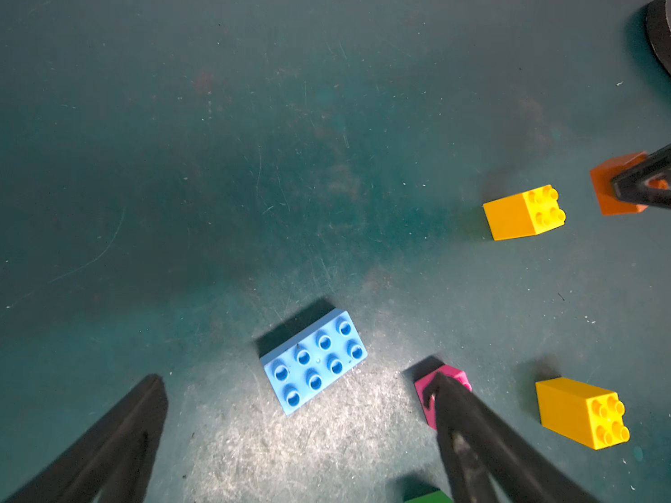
Say the yellow brick at [581, 409] is blown leftward. Does it drift toward the middle or the edge of the image?
Answer:
The middle
If a flashlight at the long blue plastic brick at [319, 354] were aimed straight at the yellow brick at [581, 409], which way across the photo would its beam point, left or right?
Answer:
Right
